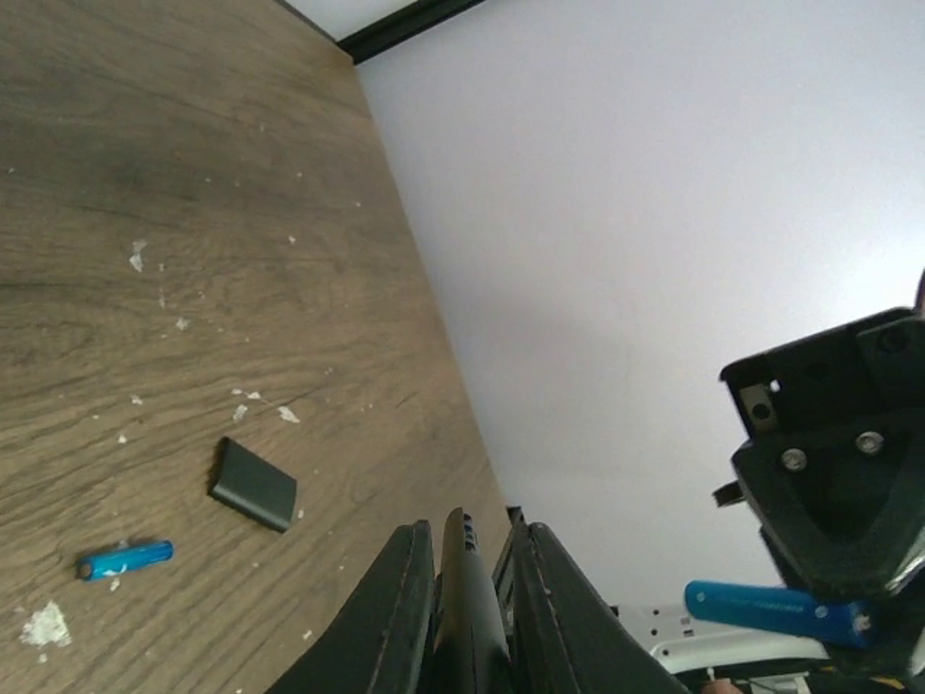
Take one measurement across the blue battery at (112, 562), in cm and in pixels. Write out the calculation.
Actual size ≈ 4.2 cm
Endpoints: (78, 571), (172, 549)
Size in the image = √((172 − 78)² + (571 − 549)²) = 97 px
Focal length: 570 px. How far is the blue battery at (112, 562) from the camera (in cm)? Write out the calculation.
Depth = focal length × actual size ÷ size in the image = 570 × 4.2 ÷ 97 = 24.7 cm
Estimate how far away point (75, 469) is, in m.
0.258
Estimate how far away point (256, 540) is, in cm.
35.0
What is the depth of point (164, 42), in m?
0.409
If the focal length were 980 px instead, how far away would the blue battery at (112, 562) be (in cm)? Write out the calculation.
Depth = focal length × actual size ÷ size in the image = 980 × 4.2 ÷ 97 = 42.4 cm
